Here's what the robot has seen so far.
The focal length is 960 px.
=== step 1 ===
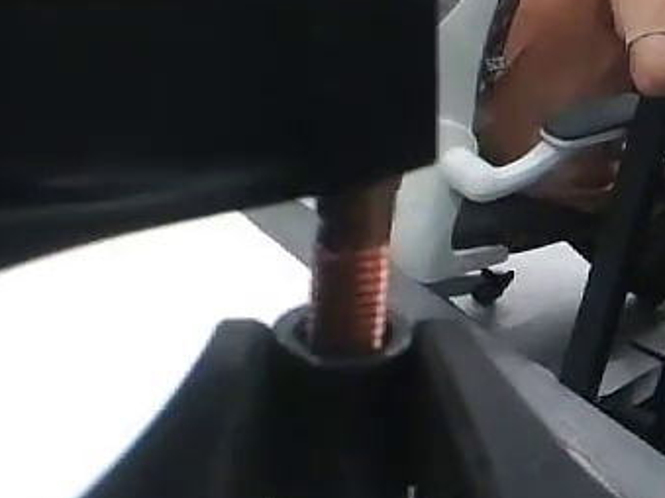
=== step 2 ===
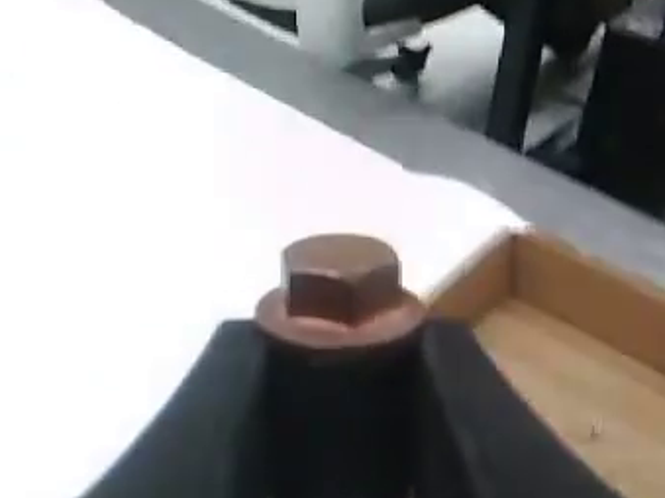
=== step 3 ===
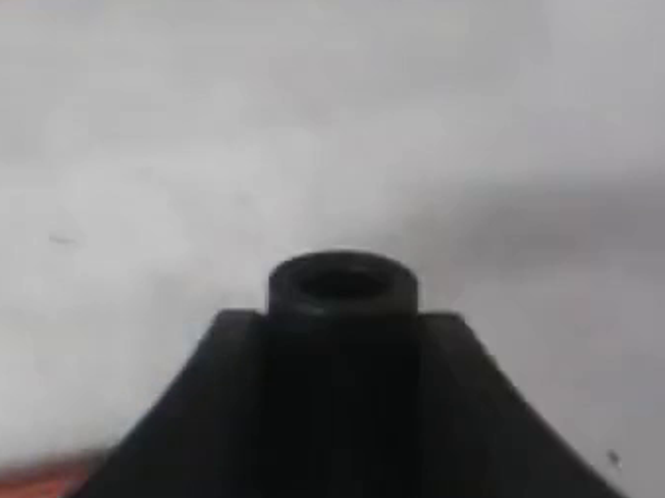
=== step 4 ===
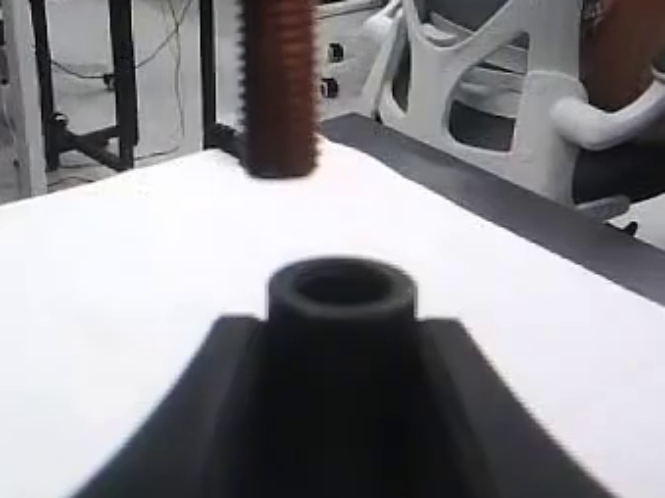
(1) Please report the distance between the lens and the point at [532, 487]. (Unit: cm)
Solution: That's 8.3 cm.
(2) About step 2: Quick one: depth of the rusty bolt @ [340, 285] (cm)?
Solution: I'd estimate 11.0 cm.
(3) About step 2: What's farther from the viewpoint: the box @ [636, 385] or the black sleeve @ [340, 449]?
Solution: The box lies farther out.
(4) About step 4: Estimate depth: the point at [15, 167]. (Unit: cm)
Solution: Its depth is about 228.8 cm.
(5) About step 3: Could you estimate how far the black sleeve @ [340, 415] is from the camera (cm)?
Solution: I'd say 10.8 cm.
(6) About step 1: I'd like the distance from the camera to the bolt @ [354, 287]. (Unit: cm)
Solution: Its depth is about 10.9 cm.
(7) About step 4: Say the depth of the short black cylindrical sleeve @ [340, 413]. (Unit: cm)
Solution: Close to 10.8 cm.
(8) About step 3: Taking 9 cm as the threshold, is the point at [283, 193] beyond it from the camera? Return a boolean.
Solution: true
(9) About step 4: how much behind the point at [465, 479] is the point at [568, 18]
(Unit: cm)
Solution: 129.5 cm, approximately.
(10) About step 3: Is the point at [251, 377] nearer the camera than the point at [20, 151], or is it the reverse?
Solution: The point at [251, 377] is in front.
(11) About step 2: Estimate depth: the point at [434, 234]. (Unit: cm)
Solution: Close to 52.6 cm.
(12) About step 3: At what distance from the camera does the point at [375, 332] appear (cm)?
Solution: Around 10.6 cm.
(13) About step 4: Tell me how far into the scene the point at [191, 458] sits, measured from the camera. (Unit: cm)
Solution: It's 8.8 cm away.
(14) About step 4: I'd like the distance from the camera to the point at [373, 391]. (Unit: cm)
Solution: 10.8 cm or so.
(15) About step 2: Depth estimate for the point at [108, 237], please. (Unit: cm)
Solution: The point at [108, 237] sits about 51.0 cm away.
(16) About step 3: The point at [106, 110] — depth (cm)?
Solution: I'd estimate 16.1 cm.
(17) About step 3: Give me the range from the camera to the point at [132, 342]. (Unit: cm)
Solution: Looks like 16.5 cm.
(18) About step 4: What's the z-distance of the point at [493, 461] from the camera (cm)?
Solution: Somewhere near 8.7 cm.
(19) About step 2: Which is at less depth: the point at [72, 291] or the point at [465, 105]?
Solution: The point at [72, 291] is closer.
